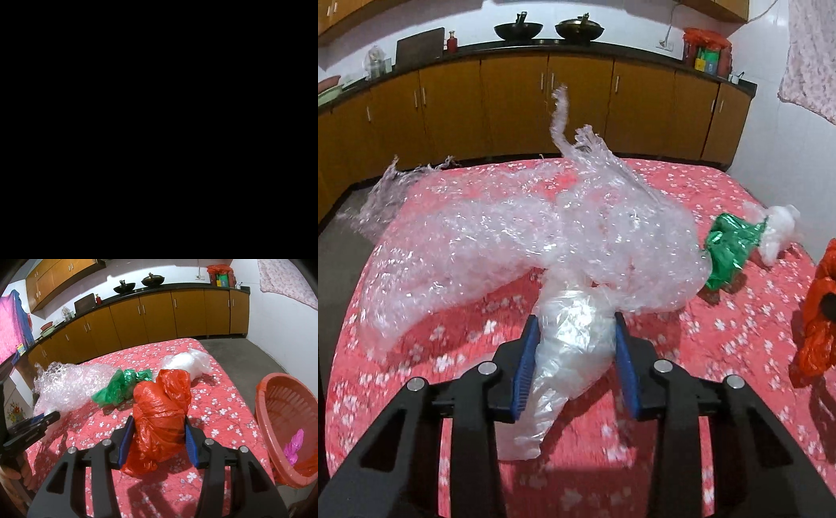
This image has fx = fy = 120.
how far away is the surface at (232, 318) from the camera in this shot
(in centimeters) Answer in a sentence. The camera is 123 centimetres from the surface at (232, 318).
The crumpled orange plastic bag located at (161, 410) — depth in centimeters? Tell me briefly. Around 9 centimetres.
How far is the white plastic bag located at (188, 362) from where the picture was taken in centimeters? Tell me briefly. 19 centimetres from the camera.
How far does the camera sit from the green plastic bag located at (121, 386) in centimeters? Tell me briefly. About 20 centimetres from the camera.
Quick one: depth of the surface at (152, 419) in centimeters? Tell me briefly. 9 centimetres, roughly.
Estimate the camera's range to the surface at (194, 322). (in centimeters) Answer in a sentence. The camera is 132 centimetres from the surface at (194, 322).
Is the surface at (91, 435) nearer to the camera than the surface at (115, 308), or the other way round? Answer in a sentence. The surface at (91, 435) is nearer the lens.
